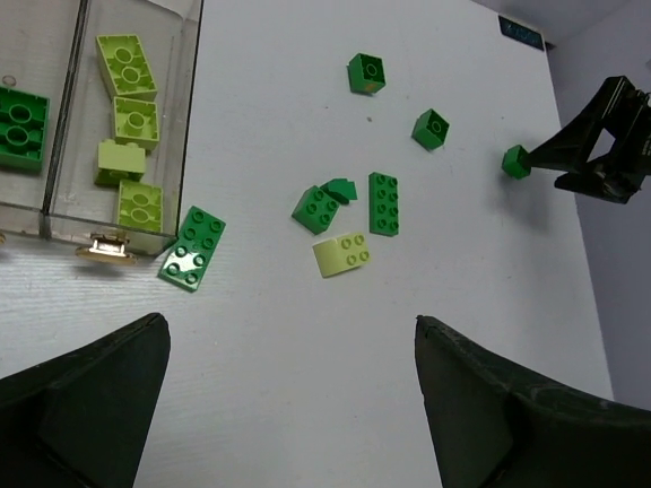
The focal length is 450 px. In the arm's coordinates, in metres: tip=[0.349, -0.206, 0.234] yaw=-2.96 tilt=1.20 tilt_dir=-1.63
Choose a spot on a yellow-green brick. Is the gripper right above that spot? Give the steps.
Yellow-green brick: at (345, 253)
Going straight down, the gripper lands at: (148, 357)
Offset right in the image ≈ 0.165 m
Offset up in the image ≈ 0.101 m
Image right, in the arm's axes = (cos(yaw), sin(yaw)) = (cos(-2.96), sin(-2.96)) = (-0.984, -0.181)
Image up, in the arm's axes = (-sin(yaw), cos(yaw)) = (0.181, -0.984)
Move = offset right × image right + offset up × image up = 0.165 × (-0.984, -0.181) + 0.101 × (0.181, -0.984) = (-0.144, -0.129) m
Target = tip + move = (0.349, -0.206) + (-0.144, -0.129) = (0.205, -0.335) m
Length of the move = √((-0.144)² + (-0.129)²) = 0.193 m
Lined up (within 0.02 m)? 0.193 ≥ 0.02, so no
